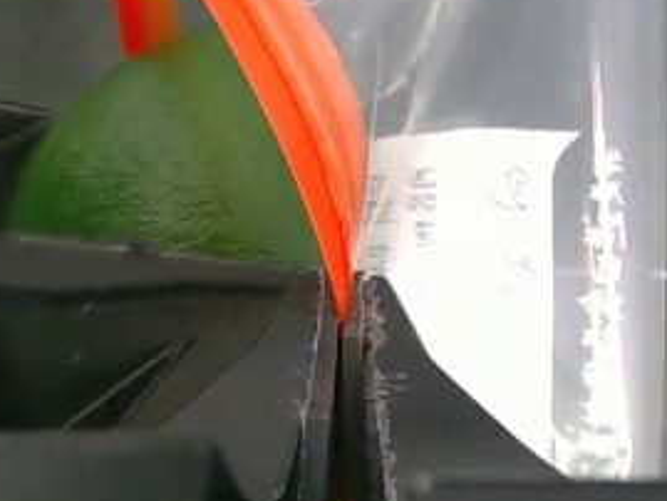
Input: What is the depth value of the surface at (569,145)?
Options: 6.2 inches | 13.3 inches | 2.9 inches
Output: 13.3 inches
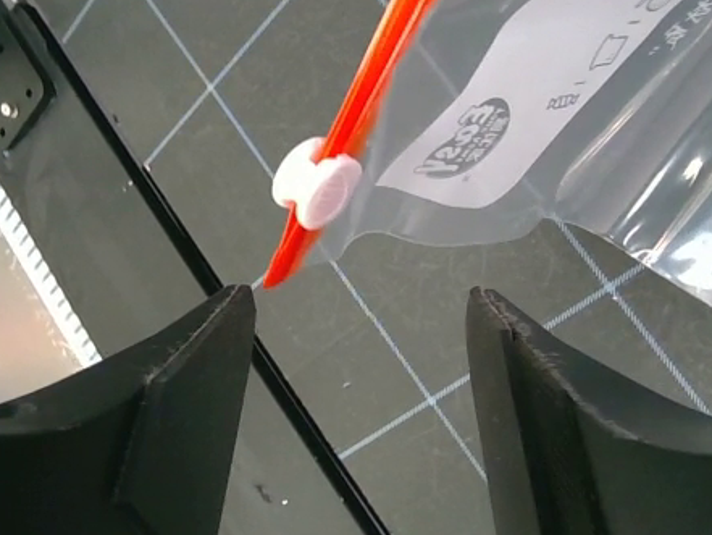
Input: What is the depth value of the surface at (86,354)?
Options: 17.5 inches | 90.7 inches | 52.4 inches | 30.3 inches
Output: 17.5 inches
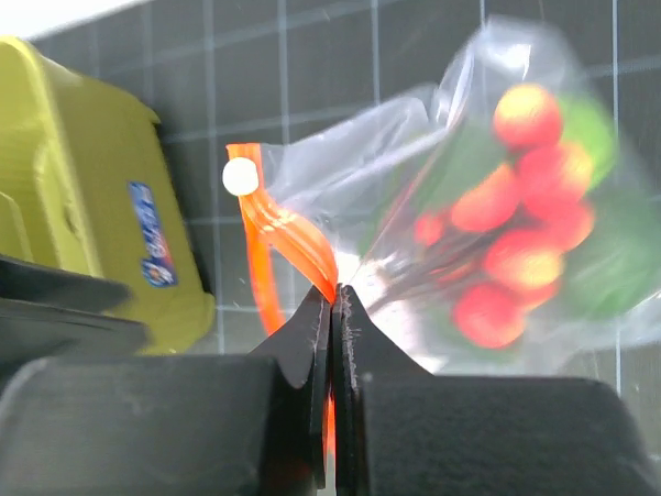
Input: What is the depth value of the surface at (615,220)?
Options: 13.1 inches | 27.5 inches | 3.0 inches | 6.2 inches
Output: 13.1 inches
